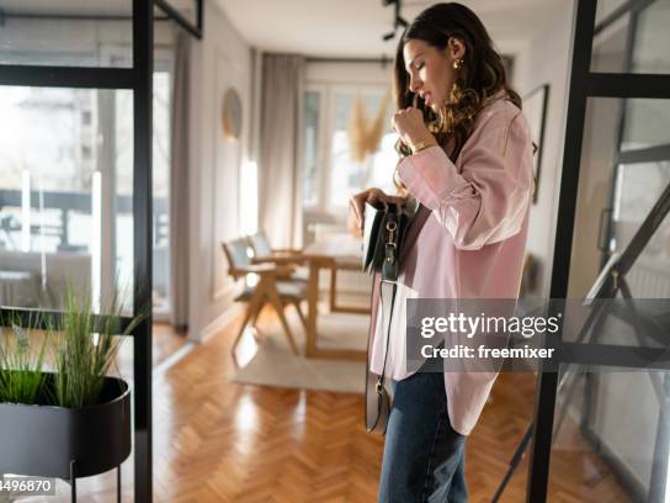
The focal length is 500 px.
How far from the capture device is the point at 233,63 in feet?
14.3

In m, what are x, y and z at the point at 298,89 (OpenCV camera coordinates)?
(-0.37, -1.67, 5.17)

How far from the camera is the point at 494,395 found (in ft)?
9.85

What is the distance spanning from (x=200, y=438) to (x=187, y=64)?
2709 millimetres

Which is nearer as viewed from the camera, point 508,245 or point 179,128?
point 508,245

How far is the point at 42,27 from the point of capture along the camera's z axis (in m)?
1.42

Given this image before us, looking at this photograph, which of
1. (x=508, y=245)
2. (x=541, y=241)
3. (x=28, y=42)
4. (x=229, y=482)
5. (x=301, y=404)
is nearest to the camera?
(x=508, y=245)

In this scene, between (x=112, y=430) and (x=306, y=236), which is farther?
(x=306, y=236)

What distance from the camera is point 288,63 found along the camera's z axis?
5.12 metres

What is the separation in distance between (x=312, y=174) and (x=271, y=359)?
2.52 m

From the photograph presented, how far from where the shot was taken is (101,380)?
140 cm

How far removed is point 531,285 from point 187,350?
2.52 m

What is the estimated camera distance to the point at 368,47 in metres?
4.74

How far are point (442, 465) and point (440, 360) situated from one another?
21 cm

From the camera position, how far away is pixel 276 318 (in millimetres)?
4582

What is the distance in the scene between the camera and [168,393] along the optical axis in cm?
284

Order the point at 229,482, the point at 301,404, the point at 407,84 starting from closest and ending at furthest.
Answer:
the point at 407,84 < the point at 229,482 < the point at 301,404

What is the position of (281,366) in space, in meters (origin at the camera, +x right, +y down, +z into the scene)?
(-0.36, 0.77, 3.33)

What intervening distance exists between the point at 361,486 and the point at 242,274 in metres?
1.76

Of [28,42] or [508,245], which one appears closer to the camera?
[508,245]

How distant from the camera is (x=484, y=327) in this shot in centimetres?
99

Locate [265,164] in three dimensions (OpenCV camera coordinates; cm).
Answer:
(-73, -91, 528)

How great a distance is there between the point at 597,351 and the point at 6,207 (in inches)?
70.8
